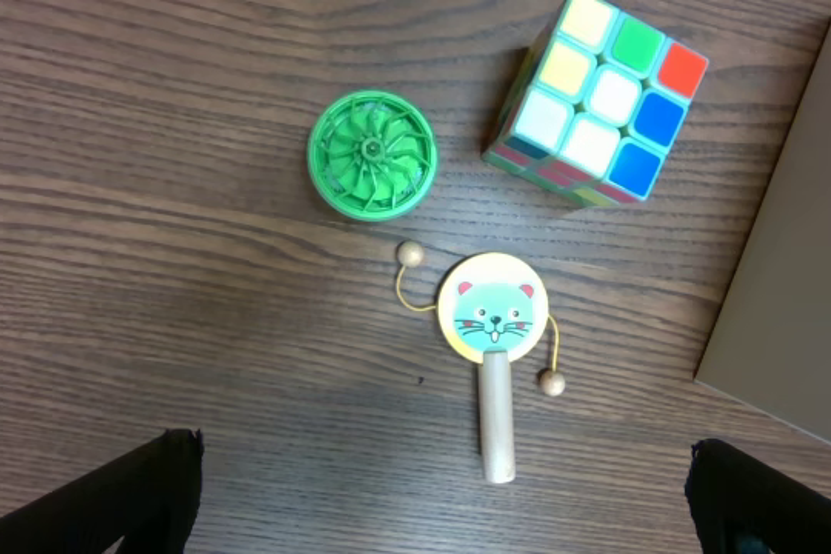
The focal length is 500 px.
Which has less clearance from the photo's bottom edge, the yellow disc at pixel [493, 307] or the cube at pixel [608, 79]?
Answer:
the yellow disc
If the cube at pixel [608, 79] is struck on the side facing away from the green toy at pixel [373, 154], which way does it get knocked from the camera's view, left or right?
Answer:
left
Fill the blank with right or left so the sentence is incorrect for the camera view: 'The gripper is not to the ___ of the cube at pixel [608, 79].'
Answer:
left
